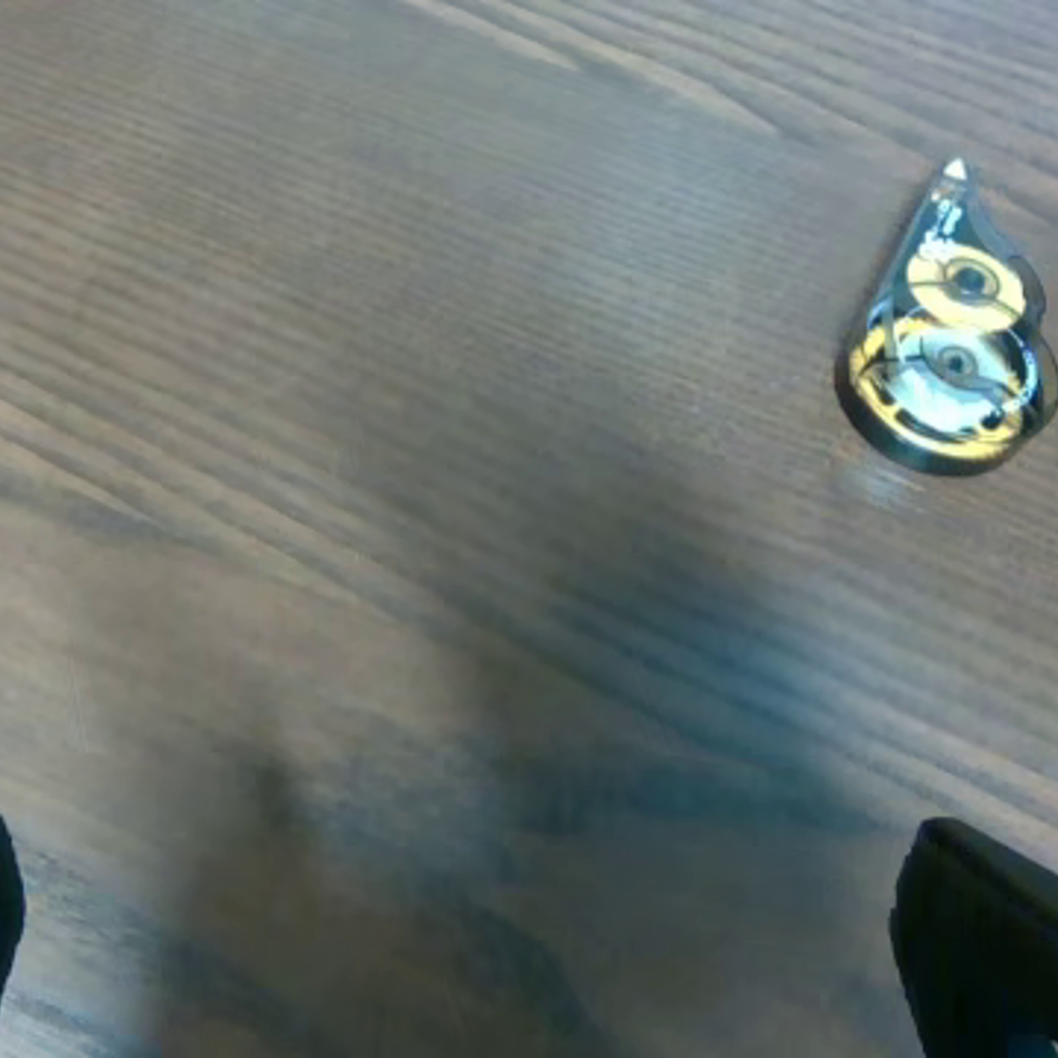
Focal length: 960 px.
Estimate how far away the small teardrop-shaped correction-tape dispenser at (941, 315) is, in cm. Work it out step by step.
True size ≈ 4.6 cm
Edges: (879, 283), (1056, 376)
Size in the image = √((1056 - 879)² + (376 - 283)²) = 200 px
Depth = focal length × true size / size in the image = 960 × 4.6 / 200 = 22.1 cm
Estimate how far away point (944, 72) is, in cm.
28.9
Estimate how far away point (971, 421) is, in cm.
21.5
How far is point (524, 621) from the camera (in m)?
0.196
